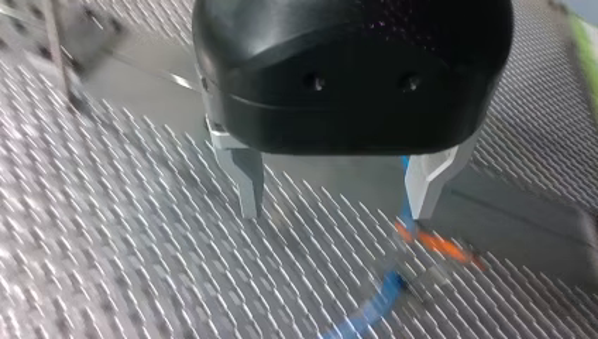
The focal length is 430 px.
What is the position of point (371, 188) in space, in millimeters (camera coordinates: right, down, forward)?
(72, 10, 444)

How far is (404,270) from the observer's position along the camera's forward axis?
39.0 centimetres

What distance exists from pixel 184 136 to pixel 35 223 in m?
0.146

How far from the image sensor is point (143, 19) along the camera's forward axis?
50.1 centimetres

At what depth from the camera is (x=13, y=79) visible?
393 mm

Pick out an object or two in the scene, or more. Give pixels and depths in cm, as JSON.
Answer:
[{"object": "orange marking", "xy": [436, 245], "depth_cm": 41.4}]

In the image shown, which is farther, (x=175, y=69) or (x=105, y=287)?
(x=175, y=69)

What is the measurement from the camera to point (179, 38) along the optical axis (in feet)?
1.640

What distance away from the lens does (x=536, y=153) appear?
22.61 inches

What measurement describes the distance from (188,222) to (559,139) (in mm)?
536

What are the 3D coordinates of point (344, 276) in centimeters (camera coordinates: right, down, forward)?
(3.6, 8.3, 36.8)

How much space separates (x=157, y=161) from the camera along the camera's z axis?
38.5 cm

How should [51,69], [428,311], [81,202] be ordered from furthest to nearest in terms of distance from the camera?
[51,69]
[428,311]
[81,202]

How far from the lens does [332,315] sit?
34.2cm

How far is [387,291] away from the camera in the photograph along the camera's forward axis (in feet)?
1.217

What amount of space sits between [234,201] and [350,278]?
0.401ft

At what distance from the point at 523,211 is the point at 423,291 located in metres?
0.193

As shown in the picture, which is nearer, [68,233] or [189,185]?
[68,233]
